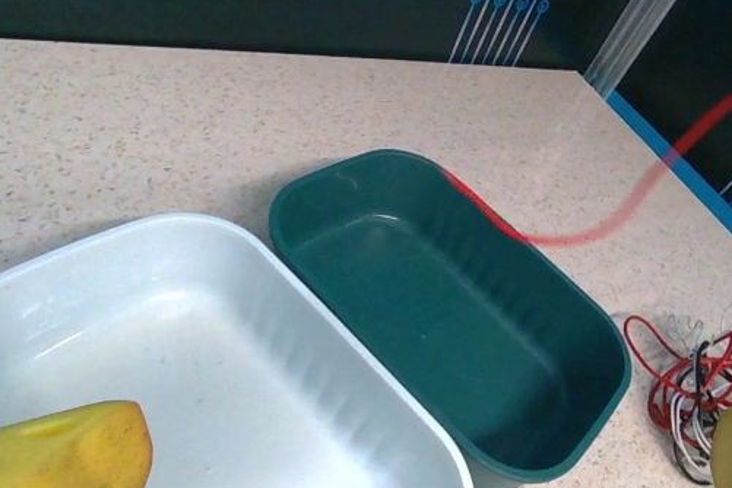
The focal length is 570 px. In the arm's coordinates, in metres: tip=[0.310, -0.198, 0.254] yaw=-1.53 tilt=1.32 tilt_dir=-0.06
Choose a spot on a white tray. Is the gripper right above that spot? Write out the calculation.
White tray: pixel (301, 465)
Spot straight below the gripper: below the picture
Error right in the picture ~ 0.016 m
Error up in the picture ~ 0.098 m
Picture right, in the arm's axes = (cos(yaw), sin(yaw)) = (cos(-1.53), sin(-1.53)) = (0.041, -0.999)
Picture up, in the arm's axes = (-sin(yaw), cos(yaw)) = (0.999, 0.041)
Move = error right * picture right + error up * picture up = 0.016 * (0.041, -0.999) + 0.098 * (0.999, 0.041) = (0.099, -0.012) m
New position = tip + move = (0.310, -0.198) + (0.099, -0.012) = (0.409, -0.210) m
Distance to move = sqrt(0.099**2 + (-0.012)**2) = 0.100 m
Lined up (within 0.02 m)? 0.100 >= 0.02, so no
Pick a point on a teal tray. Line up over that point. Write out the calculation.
Teal tray: pixel (513, 358)
Spot straight below the gripper: below the picture
Error right in the picture ~ 0.157 m
Error up in the picture ~ 0.203 m
Picture right, in the arm's axes = (cos(yaw), sin(yaw)) = (cos(-1.53), sin(-1.53)) = (0.041, -0.999)
Picture up, in the arm's axes = (-sin(yaw), cos(yaw)) = (0.999, 0.041)
Move = error right * picture right + error up * picture up = 0.157 * (0.041, -0.999) + 0.203 * (0.999, 0.041) = (0.209, -0.149) m
New position = tip + move = (0.310, -0.198) + (0.209, -0.149) = (0.519, -0.347) m
Distance to move = sqrt(0.209**2 + (-0.149)**2) = 0.257 m
Lined up before moving (within 0.02 m)? 0.257 >= 0.02, so no
